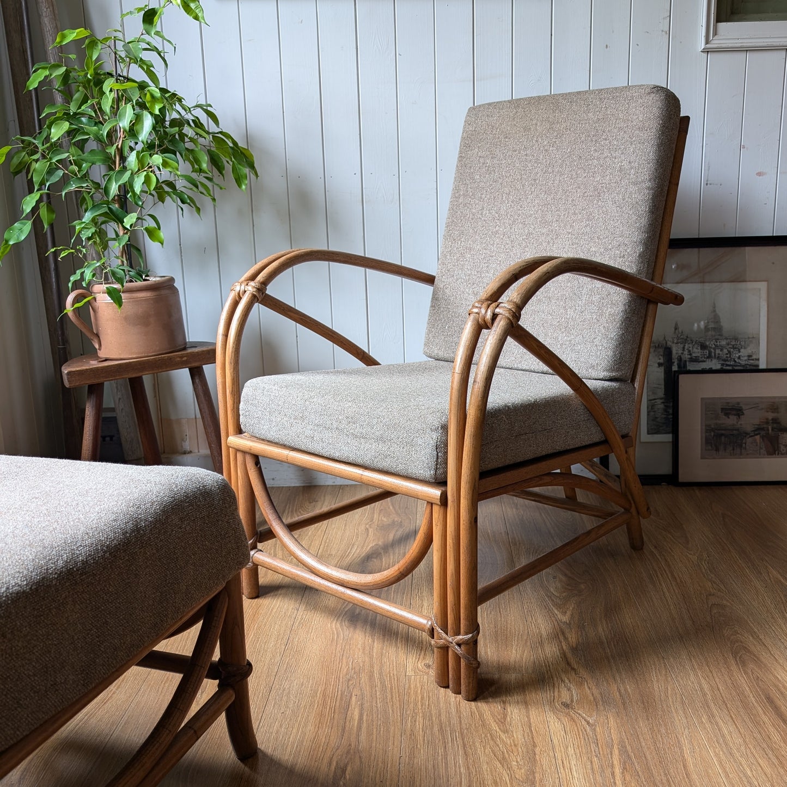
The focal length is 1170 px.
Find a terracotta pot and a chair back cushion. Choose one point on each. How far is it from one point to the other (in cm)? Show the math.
Terracotta pot: pixel (133, 320), depth ≈ 248.0 cm
Chair back cushion: pixel (561, 215), depth ≈ 233.2 cm
Gap in the image plane ≈ 90.8 cm
Depth gap = 248.0 − 233.2 = 14.8 cm
Total distance = √(gap in the image plane² + depth gap²) = √(90.8² + 14.8²) = 92.0 cm
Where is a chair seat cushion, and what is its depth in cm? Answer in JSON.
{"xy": [420, 417], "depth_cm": 189.7}
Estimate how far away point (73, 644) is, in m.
1.464
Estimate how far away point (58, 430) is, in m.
2.875
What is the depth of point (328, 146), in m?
2.740
